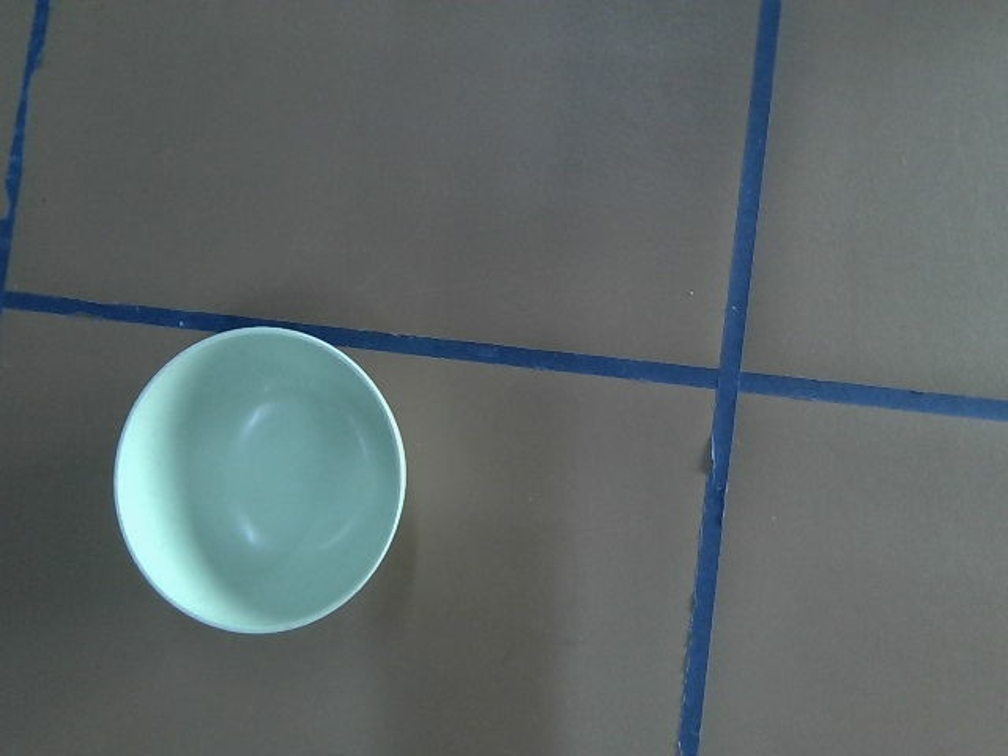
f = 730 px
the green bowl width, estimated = 0.134 m
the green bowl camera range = 0.378 m
